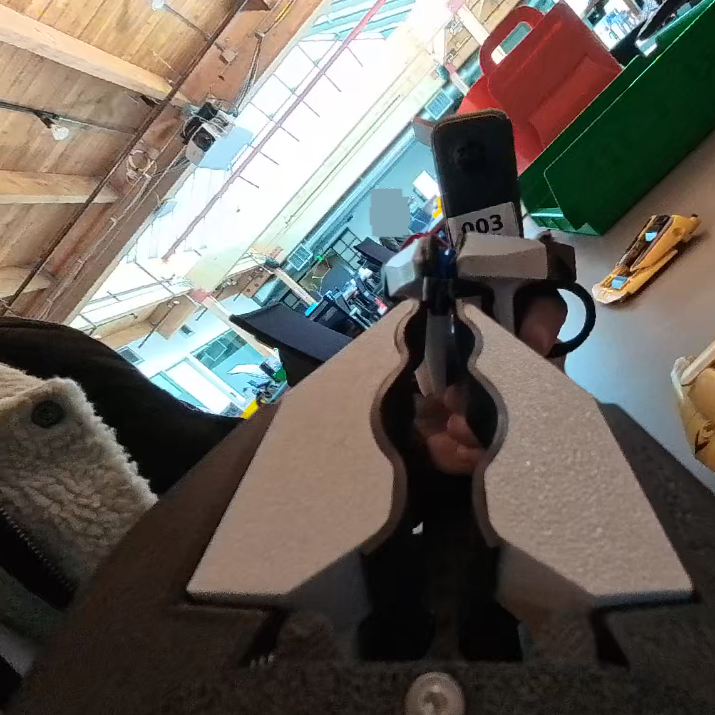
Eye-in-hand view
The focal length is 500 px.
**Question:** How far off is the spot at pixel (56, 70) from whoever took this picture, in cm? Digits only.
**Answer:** 418.5

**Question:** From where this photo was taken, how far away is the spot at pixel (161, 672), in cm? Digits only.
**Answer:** 6.1

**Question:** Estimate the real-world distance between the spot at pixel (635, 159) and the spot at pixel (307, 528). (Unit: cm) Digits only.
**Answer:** 59.1

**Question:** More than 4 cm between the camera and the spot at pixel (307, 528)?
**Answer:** yes

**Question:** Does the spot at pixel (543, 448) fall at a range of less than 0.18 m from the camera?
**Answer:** yes

